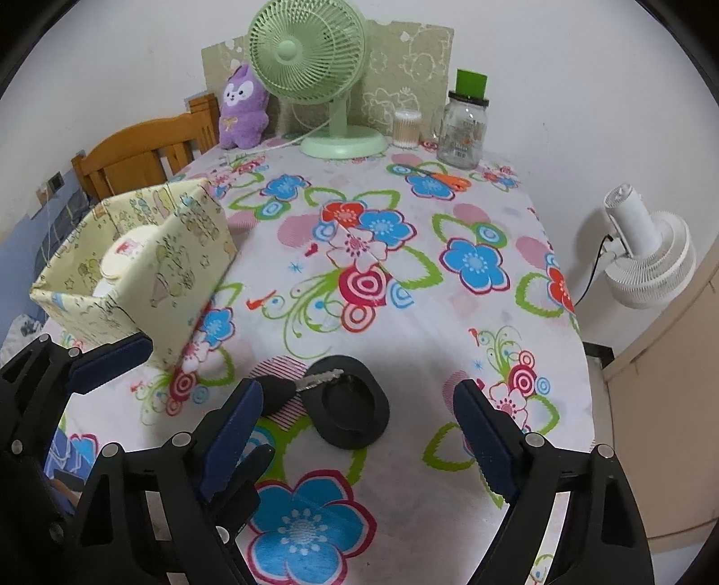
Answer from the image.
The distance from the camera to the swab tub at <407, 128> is 44.6 centimeters.
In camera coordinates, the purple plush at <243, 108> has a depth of 43.8 centimeters.
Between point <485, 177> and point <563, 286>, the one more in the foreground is point <563, 286>.
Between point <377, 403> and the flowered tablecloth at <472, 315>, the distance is 11.9 centimeters.
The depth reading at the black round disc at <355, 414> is 17.8 centimeters.
